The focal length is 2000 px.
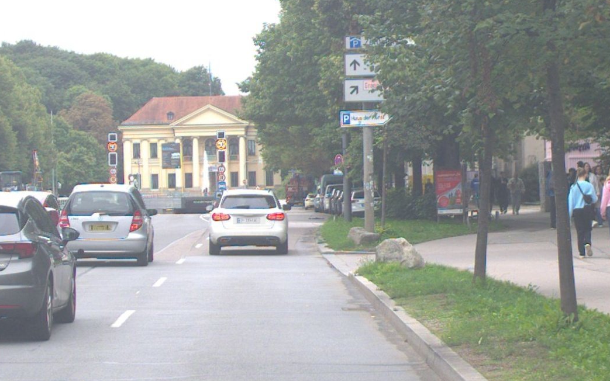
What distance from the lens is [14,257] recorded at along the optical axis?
1841cm

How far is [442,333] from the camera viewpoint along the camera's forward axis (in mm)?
17612

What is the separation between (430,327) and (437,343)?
0.59 meters

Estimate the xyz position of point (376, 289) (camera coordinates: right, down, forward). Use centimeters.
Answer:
(96, 132, 2684)

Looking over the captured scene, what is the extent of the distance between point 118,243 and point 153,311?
1469 cm

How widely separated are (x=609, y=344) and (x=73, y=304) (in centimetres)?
699

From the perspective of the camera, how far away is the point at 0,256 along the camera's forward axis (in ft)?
60.4

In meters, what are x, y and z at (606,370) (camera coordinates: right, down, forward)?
(2.00, 1.18, 13.30)

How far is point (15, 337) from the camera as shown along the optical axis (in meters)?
18.7

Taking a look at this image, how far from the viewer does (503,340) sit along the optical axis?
52.8ft

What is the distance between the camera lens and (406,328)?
65.2ft

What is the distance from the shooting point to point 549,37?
16.3 m

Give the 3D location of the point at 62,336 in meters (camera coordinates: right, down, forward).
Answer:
(-2.29, 1.37, 18.84)

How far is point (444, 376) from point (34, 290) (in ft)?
15.3

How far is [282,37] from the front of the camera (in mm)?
73009

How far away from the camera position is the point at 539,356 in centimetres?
1490
